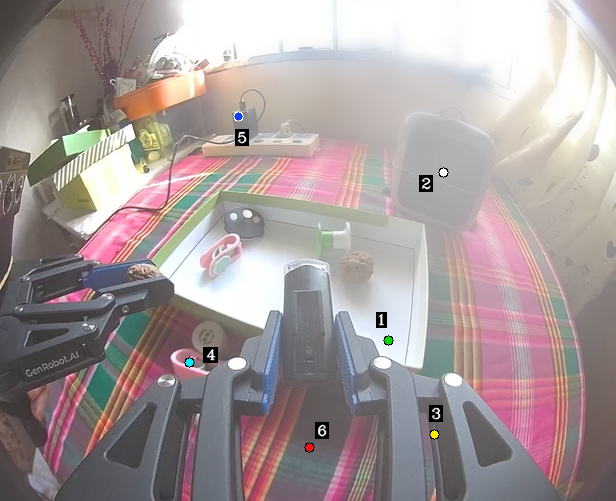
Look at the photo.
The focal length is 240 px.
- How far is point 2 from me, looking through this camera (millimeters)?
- approx. 214 mm
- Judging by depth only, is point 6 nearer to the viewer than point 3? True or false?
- false
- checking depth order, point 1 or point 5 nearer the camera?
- point 1
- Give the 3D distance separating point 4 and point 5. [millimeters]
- approx. 452 mm
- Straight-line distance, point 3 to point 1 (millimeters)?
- approx. 119 mm
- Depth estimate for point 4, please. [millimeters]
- approx. 147 mm
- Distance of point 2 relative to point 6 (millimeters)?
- approx. 279 mm
